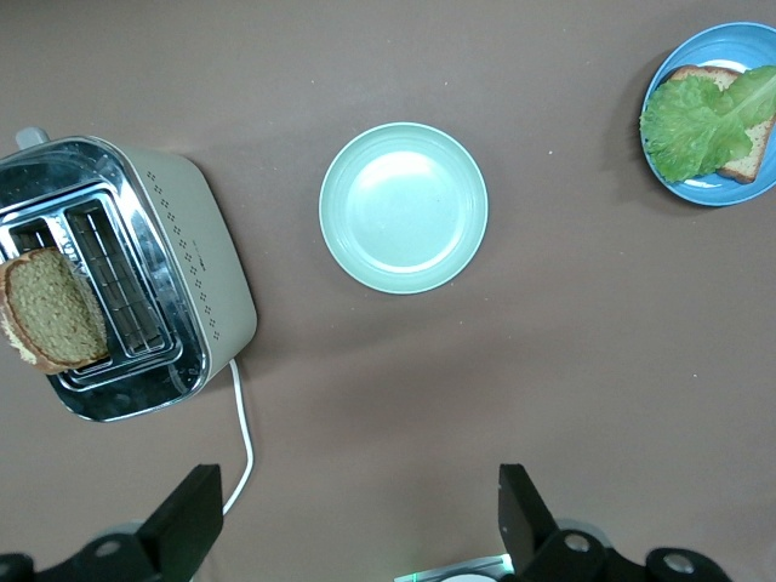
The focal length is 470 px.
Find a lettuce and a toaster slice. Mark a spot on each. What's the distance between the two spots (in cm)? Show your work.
Lettuce: at (696, 120), depth ≈ 51.4 cm
Toaster slice: at (47, 311), depth ≈ 39.5 cm
Offset across the image ≈ 66.1 cm
Depth offset = 51.4 - 39.5 = 11.9 cm
Straight-line distance = √(offset across the image² + depth offset²) = √(66.1² + 11.9²) = 67.2 cm
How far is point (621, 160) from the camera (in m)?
0.568
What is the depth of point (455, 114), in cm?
55.7
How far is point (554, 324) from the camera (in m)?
0.607
